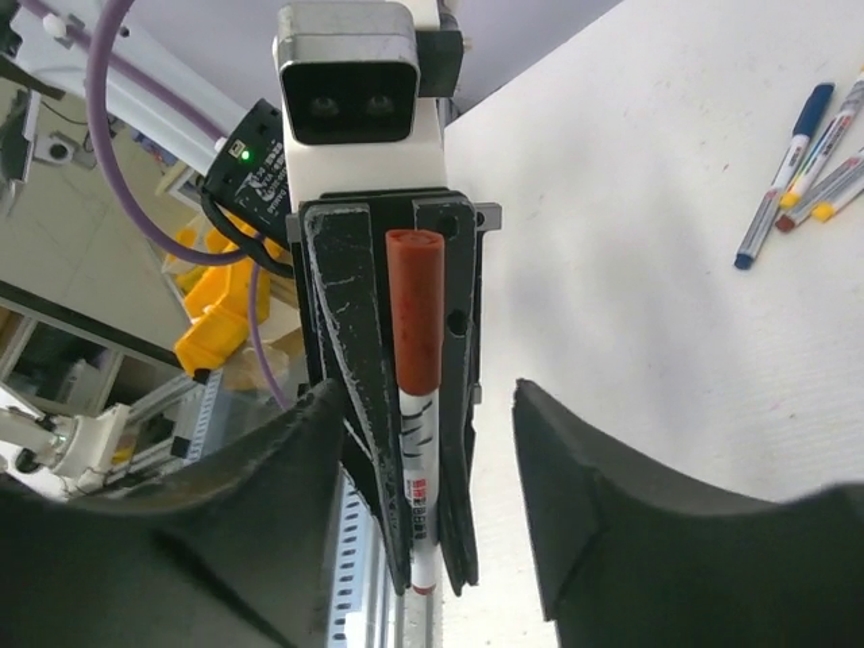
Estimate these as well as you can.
How far must the arm move sideways so the gripper is aligned with the pen cap near column 820, row 97 (metres)? Roughly is fine. Just the number. Use signs: + is right.
Answer: +0.26
How far in front of the end effector tip, along its axis, is the pen cap near column 820, row 97 (metres)? Roughly is fine. Just the number.
Answer: 0.26
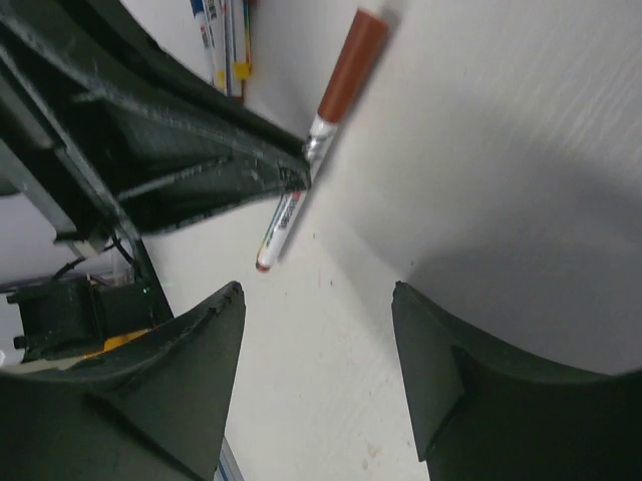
How far in front of the end effector tip, along its axis, is the pen cap near column 366, row 35 (metres)? Roughly is fine. Just the number.
Answer: 0.06
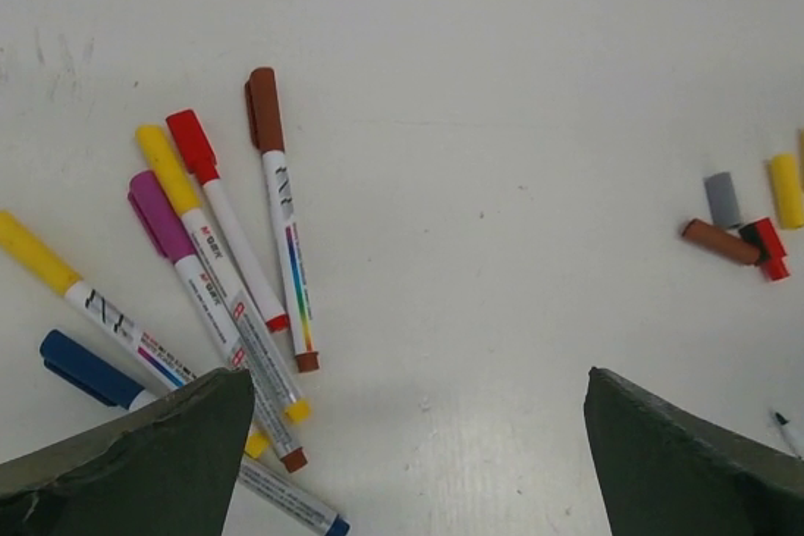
How far in front of the end effector tip, along its axis, is the pen near column 261, row 100 (metres)? Roughly is fine. Just the number.
Answer: 0.16
